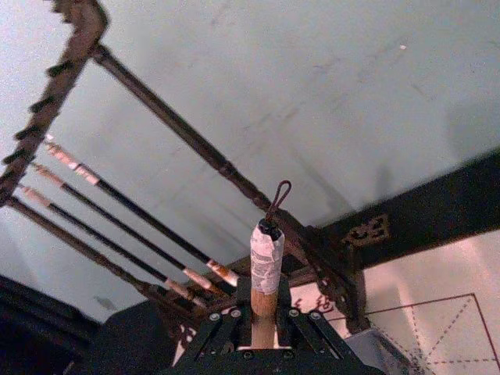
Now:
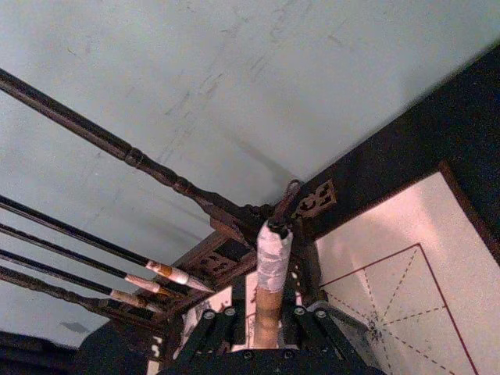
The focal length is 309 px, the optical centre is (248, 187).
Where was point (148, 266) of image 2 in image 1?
[209, 264]
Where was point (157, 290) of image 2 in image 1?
[208, 286]
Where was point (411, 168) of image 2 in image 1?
[472, 219]
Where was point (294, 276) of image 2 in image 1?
[343, 299]
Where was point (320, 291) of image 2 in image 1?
[364, 318]
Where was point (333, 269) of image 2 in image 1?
[380, 301]
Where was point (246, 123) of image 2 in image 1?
[315, 148]
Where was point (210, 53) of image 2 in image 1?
[299, 83]
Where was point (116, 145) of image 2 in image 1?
[215, 157]
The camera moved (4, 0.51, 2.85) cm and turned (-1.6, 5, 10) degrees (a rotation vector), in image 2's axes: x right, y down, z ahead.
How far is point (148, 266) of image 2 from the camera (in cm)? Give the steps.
Same point in image 1: (209, 264)
Lens distortion: small
Corrected for the turn = (209, 264) rotated by (1.6, -5, -10) degrees = (195, 264)
Parallax in x = 195 − 148 = 47 px
Pixels from centre = 195 − 248 = -53 px
Depth = (focal length × move right − pixels from centre × move ahead) ÷ parallax = (309 × 4 − (-53) × 2.85) ÷ 47 = (1236 − (-151.05)) ÷ 47 = 1387.05 ÷ 47 = 29.5 cm
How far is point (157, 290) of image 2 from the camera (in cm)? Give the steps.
Same point in image 1: (208, 286)
Lens distortion: small
Corrected for the turn = (208, 286) rotated by (1.6, -5, -10) degrees = (198, 286)
Parallax in x = 198 − 157 = 41 px
Pixels from centre = 198 − 248 = -50 px
Depth = (focal length × move right − pixels from centre × move ahead) ÷ parallax = (309 × 4 − (-50) × 2.85) ÷ 41 = (1236 − (-142.5)) ÷ 41 = 1378.5 ÷ 41 = 33.6 cm
